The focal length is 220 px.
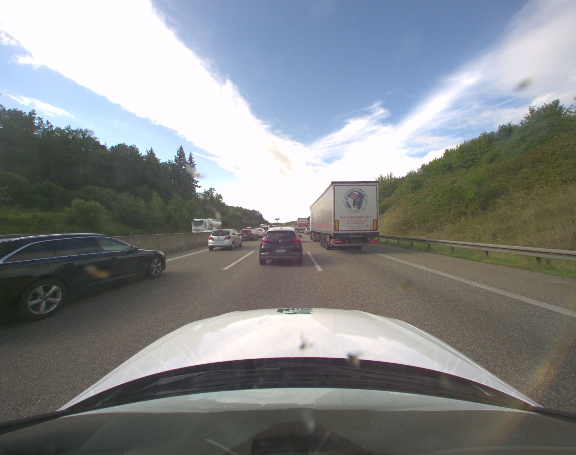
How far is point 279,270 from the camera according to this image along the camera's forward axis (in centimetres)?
764

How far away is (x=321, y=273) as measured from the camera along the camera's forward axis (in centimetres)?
719

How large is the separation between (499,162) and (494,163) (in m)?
0.42

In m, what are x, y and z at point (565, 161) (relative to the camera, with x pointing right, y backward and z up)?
(19.24, -15.15, 4.50)

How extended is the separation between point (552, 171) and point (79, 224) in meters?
52.2

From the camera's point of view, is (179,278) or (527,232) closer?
(179,278)

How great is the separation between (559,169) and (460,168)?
1823 cm

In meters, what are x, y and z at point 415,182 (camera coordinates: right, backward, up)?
(20.06, -35.05, 7.03)

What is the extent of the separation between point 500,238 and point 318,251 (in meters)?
10.6

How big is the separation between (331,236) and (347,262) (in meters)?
2.92

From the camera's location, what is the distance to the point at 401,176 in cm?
5374

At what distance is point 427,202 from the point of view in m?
25.0

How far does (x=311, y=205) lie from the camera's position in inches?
948

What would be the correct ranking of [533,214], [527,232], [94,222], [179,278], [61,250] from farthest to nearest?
[94,222]
[533,214]
[527,232]
[179,278]
[61,250]

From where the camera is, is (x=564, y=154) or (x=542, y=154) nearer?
(x=564, y=154)

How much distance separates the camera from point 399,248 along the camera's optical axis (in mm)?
14388

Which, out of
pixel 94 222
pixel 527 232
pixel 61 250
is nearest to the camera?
pixel 61 250

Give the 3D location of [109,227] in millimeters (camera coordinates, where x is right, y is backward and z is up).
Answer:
(-30644, -36254, -146)

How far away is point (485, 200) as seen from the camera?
1809 centimetres

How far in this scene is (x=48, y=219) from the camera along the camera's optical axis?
28241mm

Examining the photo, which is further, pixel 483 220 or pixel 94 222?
pixel 94 222

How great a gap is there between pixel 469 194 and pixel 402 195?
954 inches

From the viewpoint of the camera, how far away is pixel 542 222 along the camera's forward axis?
11666 mm
